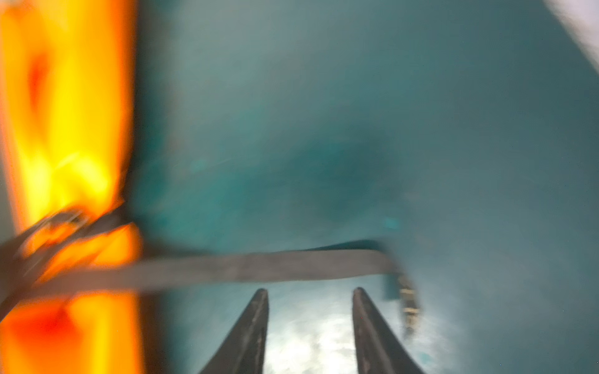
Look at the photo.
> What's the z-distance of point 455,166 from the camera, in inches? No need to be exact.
I'd estimate 7 inches.
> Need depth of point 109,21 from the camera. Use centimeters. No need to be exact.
Roughly 23 centimeters from the viewpoint.
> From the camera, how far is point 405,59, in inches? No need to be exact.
Looks like 8 inches.
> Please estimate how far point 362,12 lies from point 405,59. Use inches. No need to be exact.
I'd say 3 inches.
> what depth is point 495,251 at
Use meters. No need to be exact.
Roughly 0.17 meters from the viewpoint.
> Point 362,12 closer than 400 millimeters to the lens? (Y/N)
Y
